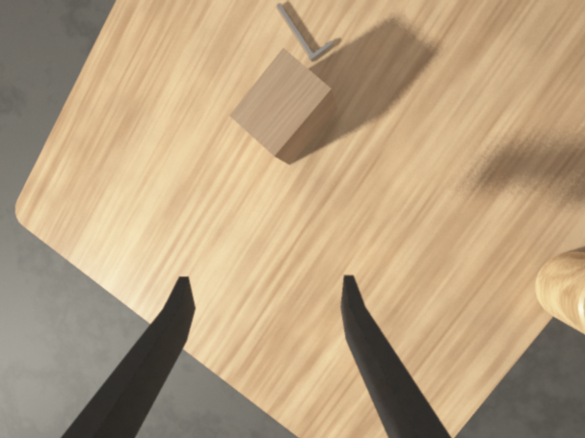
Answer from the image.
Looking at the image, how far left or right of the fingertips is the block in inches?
Right: 0.3 in
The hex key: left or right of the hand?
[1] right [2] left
[1] right
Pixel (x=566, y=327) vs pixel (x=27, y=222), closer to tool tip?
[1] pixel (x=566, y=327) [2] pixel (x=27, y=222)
[1] pixel (x=566, y=327)
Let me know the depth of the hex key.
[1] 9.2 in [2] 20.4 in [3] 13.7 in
[1] 9.2 in
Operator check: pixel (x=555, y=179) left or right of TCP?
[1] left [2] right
[2] right
